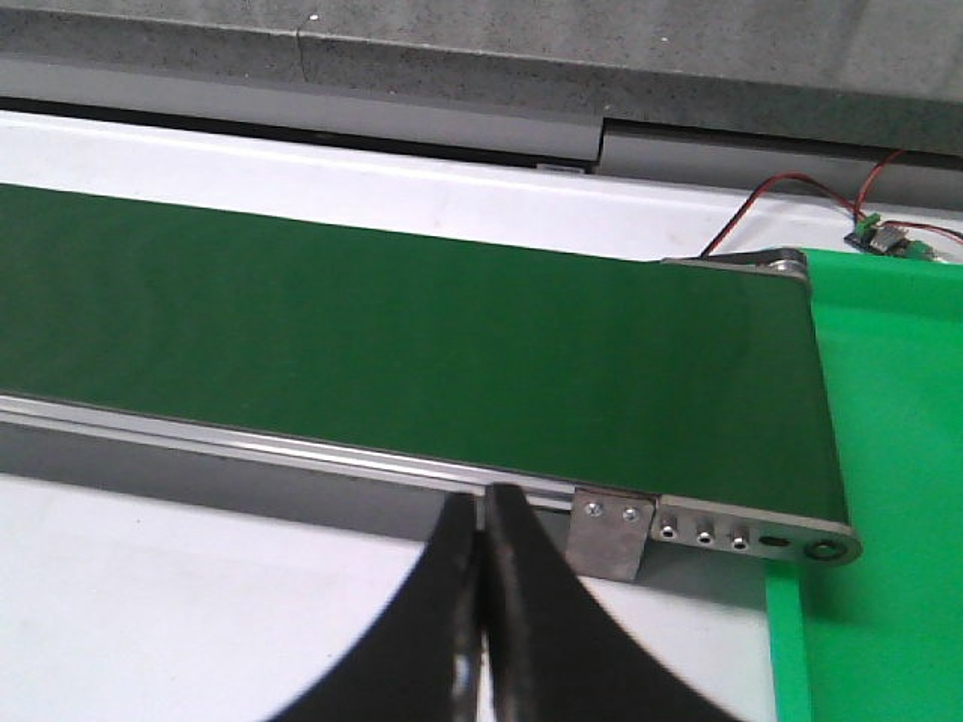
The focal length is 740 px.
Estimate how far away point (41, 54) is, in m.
0.568
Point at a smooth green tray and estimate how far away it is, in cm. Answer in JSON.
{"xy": [870, 653], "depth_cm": 32.7}
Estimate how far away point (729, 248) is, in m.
0.522
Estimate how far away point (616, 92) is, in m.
0.514
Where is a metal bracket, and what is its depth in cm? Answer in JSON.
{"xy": [610, 522], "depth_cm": 31.8}
